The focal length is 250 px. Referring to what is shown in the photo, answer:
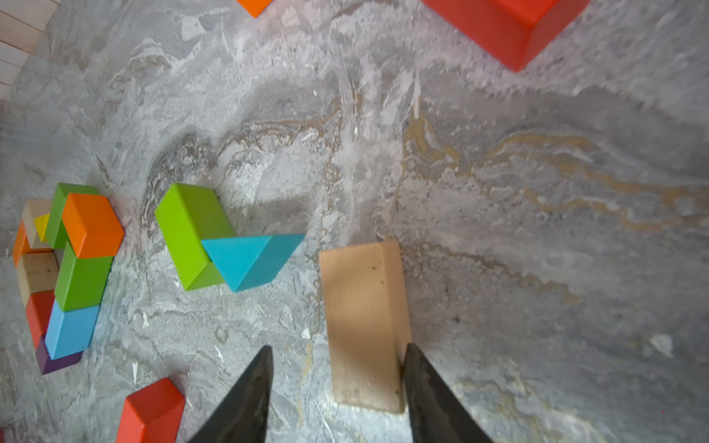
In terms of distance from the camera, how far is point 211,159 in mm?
193

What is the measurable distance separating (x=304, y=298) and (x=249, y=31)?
178mm

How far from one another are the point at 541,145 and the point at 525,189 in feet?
0.056

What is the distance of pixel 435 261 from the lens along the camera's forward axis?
0.115 m

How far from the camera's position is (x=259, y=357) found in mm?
85

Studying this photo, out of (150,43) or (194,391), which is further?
(150,43)

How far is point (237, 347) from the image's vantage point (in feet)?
0.566

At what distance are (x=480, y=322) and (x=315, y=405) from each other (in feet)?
0.334

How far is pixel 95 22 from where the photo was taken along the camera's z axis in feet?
1.003

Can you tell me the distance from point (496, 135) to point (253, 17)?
0.177 m

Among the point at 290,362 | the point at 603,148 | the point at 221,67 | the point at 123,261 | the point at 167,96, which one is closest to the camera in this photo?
the point at 603,148

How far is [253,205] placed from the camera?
0.557ft

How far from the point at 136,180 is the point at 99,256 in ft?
0.270

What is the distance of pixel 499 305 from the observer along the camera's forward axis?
4.07 inches

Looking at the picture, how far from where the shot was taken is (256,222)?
0.168m

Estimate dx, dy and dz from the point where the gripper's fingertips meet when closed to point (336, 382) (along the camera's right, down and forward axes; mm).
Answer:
(-2, 14, 9)

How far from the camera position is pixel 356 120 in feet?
0.448

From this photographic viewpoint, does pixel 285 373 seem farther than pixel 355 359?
Yes

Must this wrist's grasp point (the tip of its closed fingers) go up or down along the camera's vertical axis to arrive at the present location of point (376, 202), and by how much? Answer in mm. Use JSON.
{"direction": "up", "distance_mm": 58}

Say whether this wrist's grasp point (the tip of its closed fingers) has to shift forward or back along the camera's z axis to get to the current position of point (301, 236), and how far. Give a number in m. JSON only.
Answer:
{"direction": "forward", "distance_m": 0.049}

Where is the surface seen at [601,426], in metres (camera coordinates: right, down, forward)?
(0.094, 0.069, 0.089)

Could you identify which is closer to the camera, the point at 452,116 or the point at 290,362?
the point at 452,116

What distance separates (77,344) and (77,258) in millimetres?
105

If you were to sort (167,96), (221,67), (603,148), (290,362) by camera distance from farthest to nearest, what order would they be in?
(167,96)
(221,67)
(290,362)
(603,148)

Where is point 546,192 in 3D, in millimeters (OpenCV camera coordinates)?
(82, -9, 98)

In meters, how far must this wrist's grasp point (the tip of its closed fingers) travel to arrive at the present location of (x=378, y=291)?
0.028

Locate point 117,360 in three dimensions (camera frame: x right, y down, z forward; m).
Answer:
(-0.224, 0.134, 0.250)
